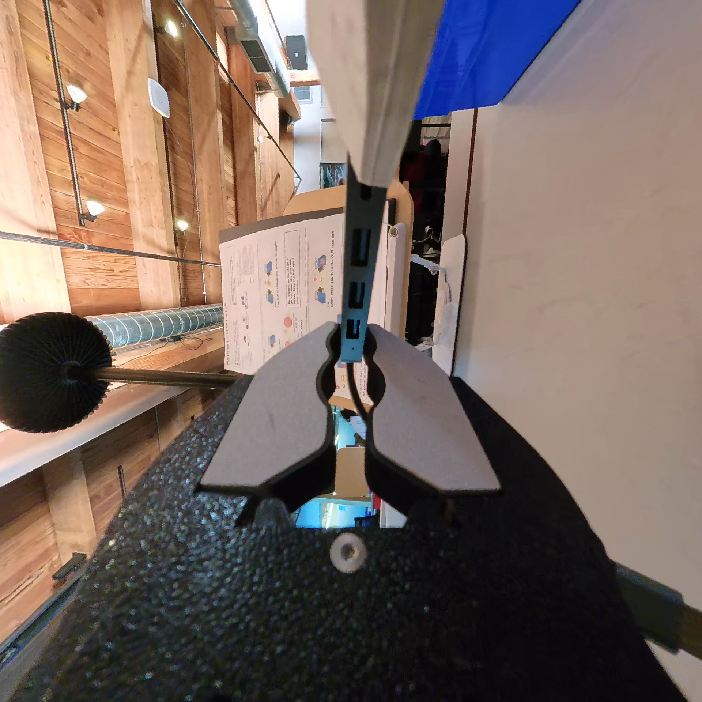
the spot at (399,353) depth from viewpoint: 0.104 m
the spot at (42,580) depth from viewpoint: 2.415 m
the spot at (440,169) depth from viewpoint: 1.945 m
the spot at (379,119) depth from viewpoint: 0.043 m
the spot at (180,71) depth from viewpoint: 3.745 m
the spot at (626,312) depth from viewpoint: 0.141 m
